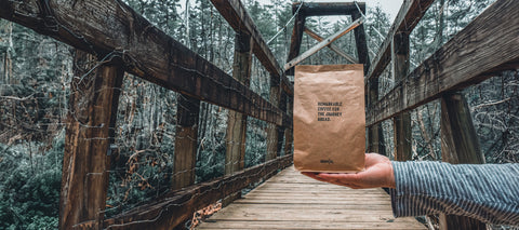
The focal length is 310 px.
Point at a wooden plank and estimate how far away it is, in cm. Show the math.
Pixel: (237, 118)
Edges: (226, 204), (243, 34)
Apparent span = sqrt((243 - 226)**2 + (204 - 34)**2) = 171 px
Physical span ~ 140.9 cm
Depth = focal length * physical span / apparent span = 310 * 140.9 / 171 = 255.4 cm
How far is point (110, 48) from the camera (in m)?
1.046
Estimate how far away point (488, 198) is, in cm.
95.9
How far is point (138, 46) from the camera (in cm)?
115.6
